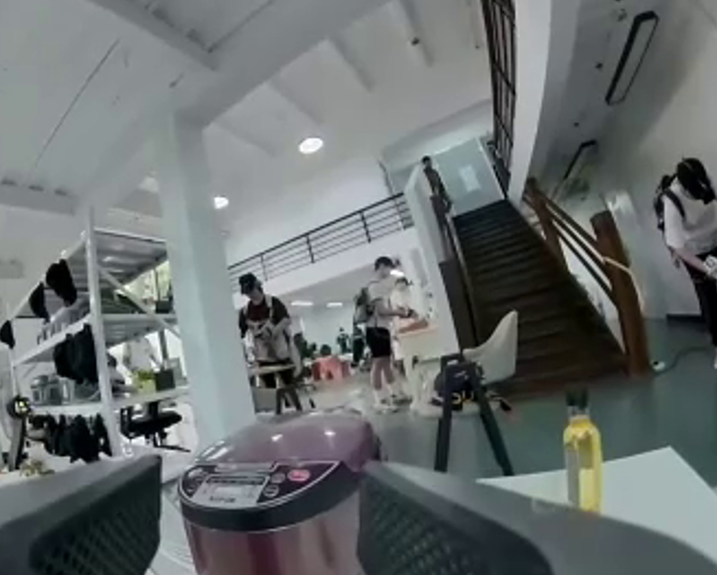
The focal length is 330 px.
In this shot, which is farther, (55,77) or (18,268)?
(18,268)

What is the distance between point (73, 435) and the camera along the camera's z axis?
1060 millimetres

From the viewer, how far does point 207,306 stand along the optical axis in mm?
1480

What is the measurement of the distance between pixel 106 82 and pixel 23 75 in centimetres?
49.5

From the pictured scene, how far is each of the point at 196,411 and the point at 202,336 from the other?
39.0 centimetres

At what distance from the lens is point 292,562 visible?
276 mm

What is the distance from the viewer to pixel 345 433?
41.3cm

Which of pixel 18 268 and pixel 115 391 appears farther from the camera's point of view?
pixel 18 268

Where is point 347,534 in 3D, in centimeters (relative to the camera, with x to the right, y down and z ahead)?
(0.3, 27.4, 32.1)

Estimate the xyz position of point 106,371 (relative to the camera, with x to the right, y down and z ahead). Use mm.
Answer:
(-1048, 366, 1092)

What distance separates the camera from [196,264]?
1.49 meters

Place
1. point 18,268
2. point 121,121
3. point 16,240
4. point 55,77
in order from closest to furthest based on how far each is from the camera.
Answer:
point 55,77
point 121,121
point 16,240
point 18,268

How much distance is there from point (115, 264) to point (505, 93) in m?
4.82

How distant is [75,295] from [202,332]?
715 mm

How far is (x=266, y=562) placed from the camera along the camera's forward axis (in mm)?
269

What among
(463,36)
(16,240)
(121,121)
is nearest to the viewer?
(121,121)

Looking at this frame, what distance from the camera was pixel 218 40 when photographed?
1.50m

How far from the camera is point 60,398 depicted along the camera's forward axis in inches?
58.83

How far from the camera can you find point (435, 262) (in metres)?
3.00

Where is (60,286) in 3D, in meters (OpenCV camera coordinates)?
(-1.450, -0.019, 1.188)

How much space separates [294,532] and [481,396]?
46.09 inches

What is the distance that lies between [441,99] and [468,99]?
0.52 metres
